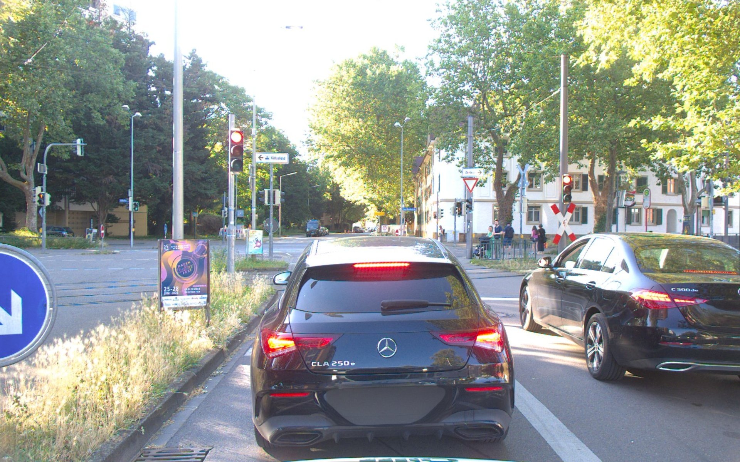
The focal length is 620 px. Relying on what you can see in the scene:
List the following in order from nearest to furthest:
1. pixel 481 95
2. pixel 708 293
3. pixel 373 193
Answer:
pixel 708 293 < pixel 481 95 < pixel 373 193

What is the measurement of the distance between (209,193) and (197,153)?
183 inches

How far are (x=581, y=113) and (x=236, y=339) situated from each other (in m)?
28.4

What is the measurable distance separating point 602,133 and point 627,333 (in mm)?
28362

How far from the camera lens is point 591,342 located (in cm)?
652

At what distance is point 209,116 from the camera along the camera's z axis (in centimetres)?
6213

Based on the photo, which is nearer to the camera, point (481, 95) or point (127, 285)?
point (127, 285)

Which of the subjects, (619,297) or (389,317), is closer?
(389,317)

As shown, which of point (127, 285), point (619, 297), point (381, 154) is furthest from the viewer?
point (381, 154)

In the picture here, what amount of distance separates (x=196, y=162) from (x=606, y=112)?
132 feet

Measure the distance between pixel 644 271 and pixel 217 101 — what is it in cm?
6048

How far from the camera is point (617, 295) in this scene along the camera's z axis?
600 cm

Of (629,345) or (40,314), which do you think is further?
(629,345)

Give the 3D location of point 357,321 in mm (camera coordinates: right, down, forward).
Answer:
(-110, 524, 3629)

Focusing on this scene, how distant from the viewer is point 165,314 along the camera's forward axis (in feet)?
26.9

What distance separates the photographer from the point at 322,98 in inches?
2548

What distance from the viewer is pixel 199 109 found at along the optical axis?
61.3m

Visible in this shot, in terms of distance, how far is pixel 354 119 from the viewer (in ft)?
203

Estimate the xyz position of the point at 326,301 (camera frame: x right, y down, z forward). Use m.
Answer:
(-0.30, 0.43, 3.81)

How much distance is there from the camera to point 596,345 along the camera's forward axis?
6493mm

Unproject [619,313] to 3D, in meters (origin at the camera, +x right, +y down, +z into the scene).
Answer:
(2.29, 0.78, 5.85)

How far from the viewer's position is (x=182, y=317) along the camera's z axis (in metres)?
7.29

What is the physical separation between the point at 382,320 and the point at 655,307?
3.04m
